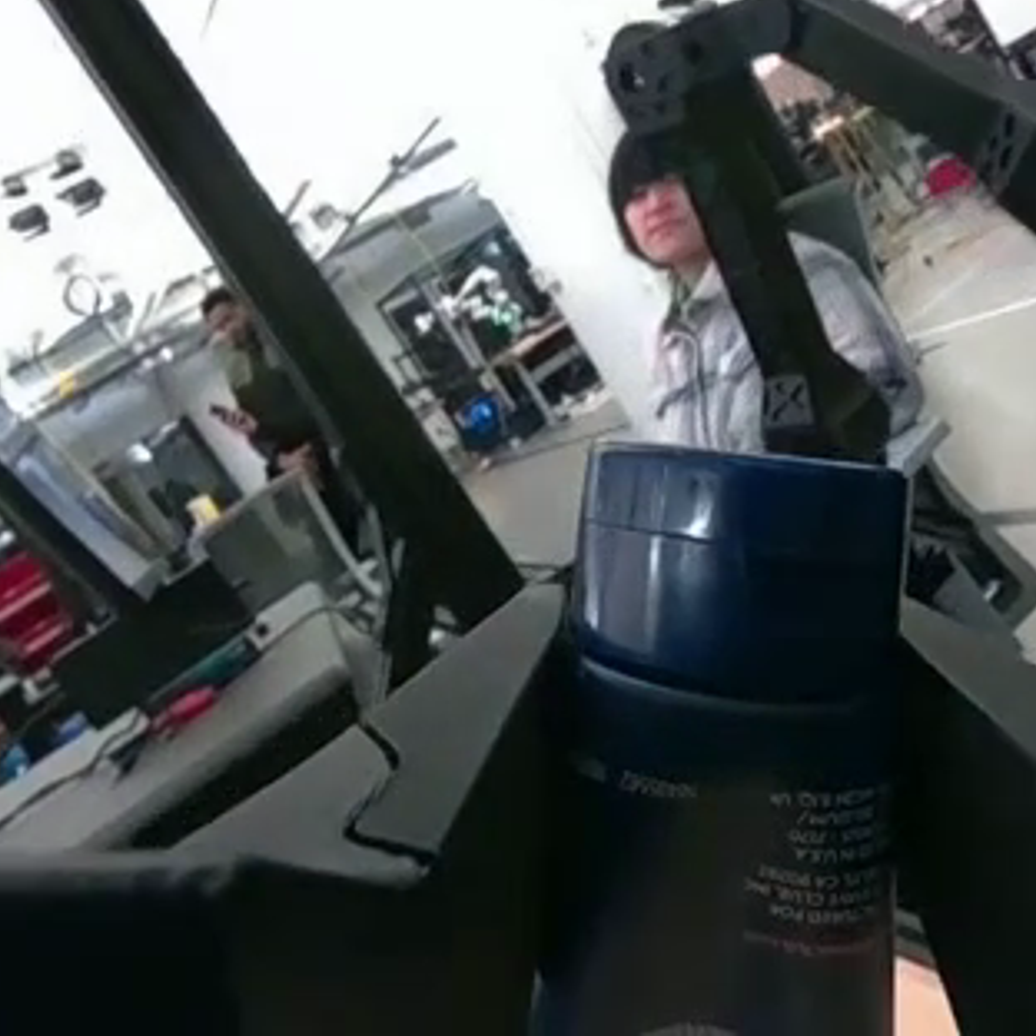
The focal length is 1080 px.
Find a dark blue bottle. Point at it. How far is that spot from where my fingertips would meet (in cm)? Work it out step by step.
Where the fingertips would meet: at (719, 636), depth ~ 11.0 cm
Dark blue bottle: at (725, 868), depth ~ 8.1 cm
Forward = object depth - fingertip depth = 8.1 - 11.0 = -2.9 cm
Right of the fingertips ~ -0.2 cm
Down from the fingertips ~ 1.3 cm
Distance = sqrt(forward**2 + right**2 + down**2) = sqrt((-2.9)**2 + (-0.2)**2 + 1.3**2) = 3.2 cm
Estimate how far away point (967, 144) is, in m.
0.41
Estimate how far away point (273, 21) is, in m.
4.01
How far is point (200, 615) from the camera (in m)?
1.03
